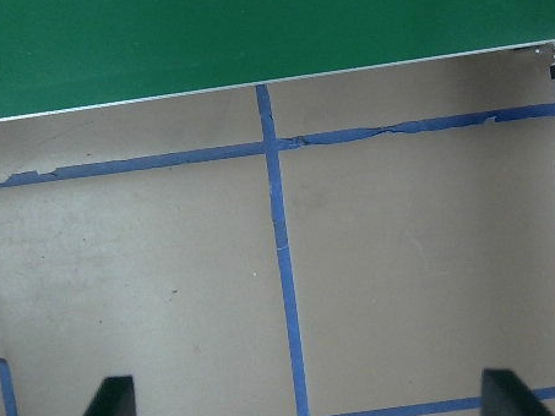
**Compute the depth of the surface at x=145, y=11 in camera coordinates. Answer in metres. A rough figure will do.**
0.37 m

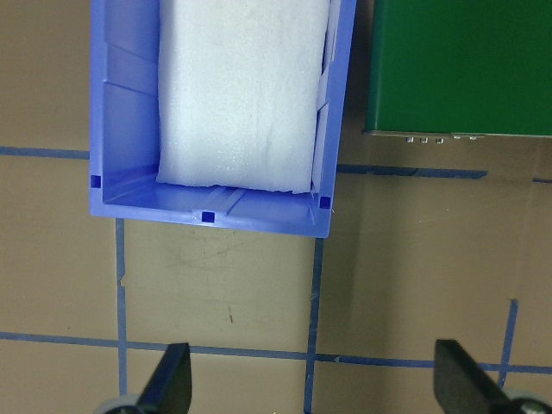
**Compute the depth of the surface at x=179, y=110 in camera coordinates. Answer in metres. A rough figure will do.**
0.41 m

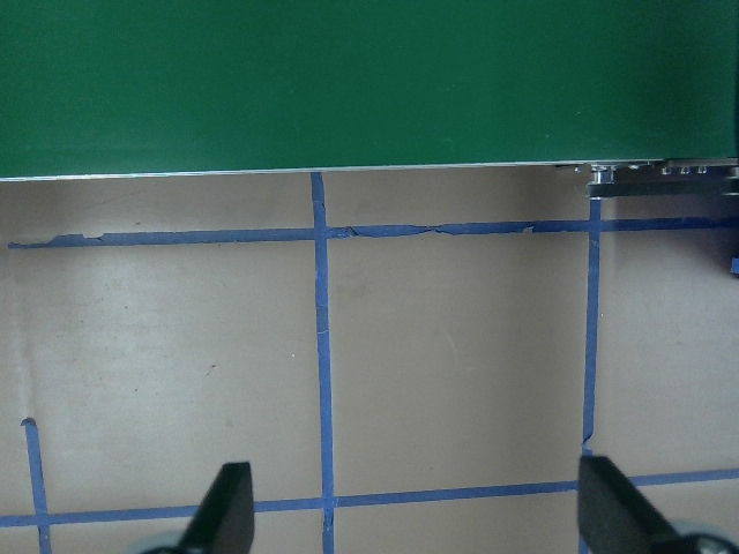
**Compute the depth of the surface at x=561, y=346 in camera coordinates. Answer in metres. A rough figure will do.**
0.48 m

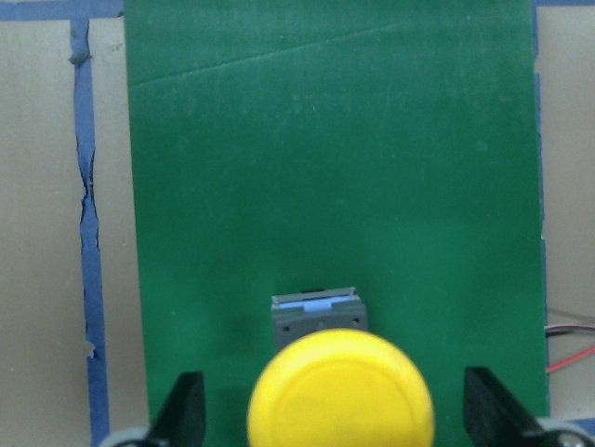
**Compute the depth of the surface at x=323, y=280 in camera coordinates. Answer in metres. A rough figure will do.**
0.16 m

